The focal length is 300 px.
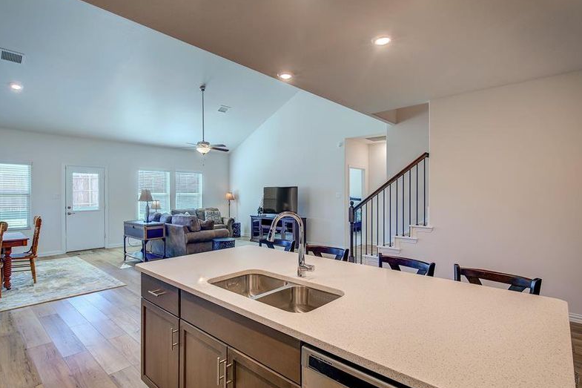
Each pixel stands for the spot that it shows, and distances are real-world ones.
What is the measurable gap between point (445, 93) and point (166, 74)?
450cm

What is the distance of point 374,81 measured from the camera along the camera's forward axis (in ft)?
10.1

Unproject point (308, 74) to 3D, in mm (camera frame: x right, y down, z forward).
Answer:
(162, -1151, 2871)

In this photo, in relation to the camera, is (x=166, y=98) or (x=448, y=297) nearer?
(x=448, y=297)

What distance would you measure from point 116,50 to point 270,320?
497 cm

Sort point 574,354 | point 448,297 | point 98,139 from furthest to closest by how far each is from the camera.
point 98,139, point 574,354, point 448,297

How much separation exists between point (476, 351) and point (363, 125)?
589 centimetres

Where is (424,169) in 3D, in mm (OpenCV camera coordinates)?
(2004, -371, 4543)

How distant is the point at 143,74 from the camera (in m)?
5.13

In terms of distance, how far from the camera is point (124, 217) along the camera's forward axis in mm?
7480

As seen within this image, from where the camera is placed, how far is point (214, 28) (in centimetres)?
206

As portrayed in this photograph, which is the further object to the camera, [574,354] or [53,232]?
[53,232]

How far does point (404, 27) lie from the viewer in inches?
81.3

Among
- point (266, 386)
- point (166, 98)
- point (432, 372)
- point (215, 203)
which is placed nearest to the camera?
point (432, 372)

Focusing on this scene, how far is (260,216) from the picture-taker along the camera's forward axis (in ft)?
26.3

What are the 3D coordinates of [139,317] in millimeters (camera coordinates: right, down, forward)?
(-1660, 1349, 3233)

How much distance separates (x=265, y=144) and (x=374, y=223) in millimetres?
3837

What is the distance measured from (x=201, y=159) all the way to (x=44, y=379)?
7.40 metres

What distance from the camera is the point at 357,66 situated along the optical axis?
2.69 meters

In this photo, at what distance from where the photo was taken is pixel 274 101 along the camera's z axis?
7529 mm

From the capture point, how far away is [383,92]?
3.40 m

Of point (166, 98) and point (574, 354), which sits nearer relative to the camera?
point (574, 354)

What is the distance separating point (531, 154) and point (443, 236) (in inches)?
48.2
